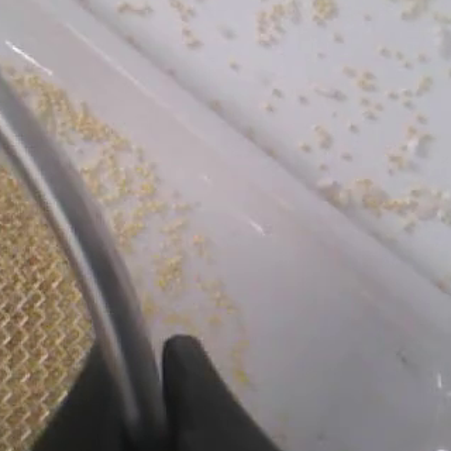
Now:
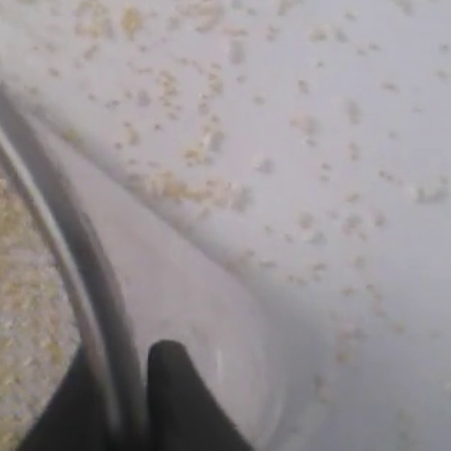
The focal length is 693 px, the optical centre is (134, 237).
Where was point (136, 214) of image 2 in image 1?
[331, 227]
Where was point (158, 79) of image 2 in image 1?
[355, 76]
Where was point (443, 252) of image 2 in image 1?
out of view
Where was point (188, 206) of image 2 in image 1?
[390, 219]
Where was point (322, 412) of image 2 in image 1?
out of view
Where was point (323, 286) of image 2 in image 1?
out of view
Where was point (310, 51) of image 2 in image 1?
out of view
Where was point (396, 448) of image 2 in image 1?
out of view
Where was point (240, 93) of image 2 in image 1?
out of view
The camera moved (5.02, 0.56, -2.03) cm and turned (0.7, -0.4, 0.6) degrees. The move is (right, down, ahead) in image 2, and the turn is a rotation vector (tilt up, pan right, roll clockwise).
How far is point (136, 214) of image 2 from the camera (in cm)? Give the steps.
Same point in image 1: (331, 227)
Lens distortion: small
Without the rotation = (331, 227) rotated by (-0.7, 0.4, -0.6) degrees = (336, 233)
Parallax in x = 336 − 136 = 200 px
Pixels from centre = 336 − 134 = 202 px
Depth = (focal length × move right − pixels from centre × move ahead) / parallax = (693 × 5.02 − 202 × (-2.03)) / 200 = (3478.86 − (-410.06)) / 200 = 3888.92 / 200 = 19.4 cm
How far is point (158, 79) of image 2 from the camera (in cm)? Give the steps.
Same point in image 1: (355, 76)
Lens distortion: small
Without the rotation = (355, 76) rotated by (-0.7, 0.4, -0.6) degrees = (358, 82)
Parallax in x = 358 − 158 = 200 px
Pixels from centre = 358 − 134 = 224 px
Depth = (focal length × move right − pixels from centre × move ahead) / parallax = (693 × 5.02 − 224 × (-2.03)) / 200 = (3478.86 − (-454.72)) / 200 = 3933.58 / 200 = 19.7 cm
